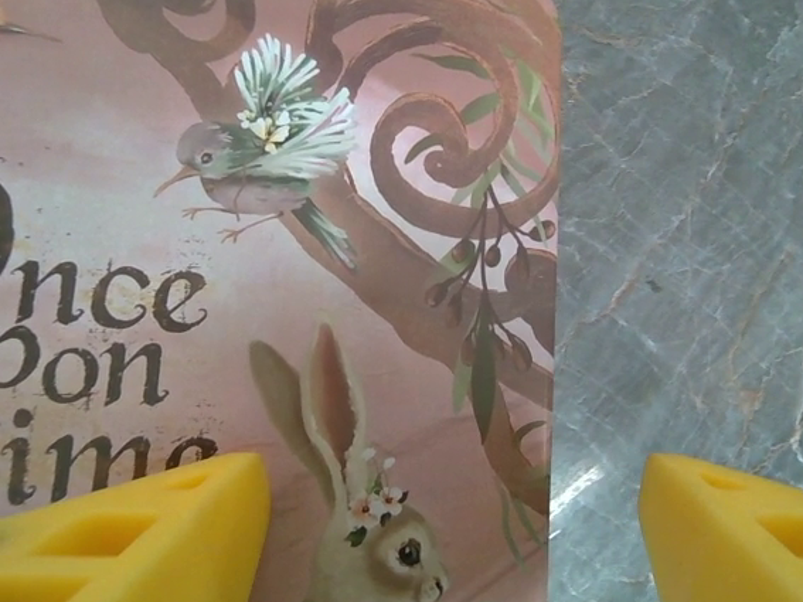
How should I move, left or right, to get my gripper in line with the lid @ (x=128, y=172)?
Easy: left.
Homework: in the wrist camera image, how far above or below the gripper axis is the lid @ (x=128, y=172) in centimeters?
Move 4.6 cm up.
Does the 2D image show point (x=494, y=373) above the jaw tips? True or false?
True.
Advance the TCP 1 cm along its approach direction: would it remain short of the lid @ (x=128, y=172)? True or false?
True
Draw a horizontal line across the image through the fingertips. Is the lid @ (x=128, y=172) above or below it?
In the image, the lid @ (x=128, y=172) is above the fingertips.
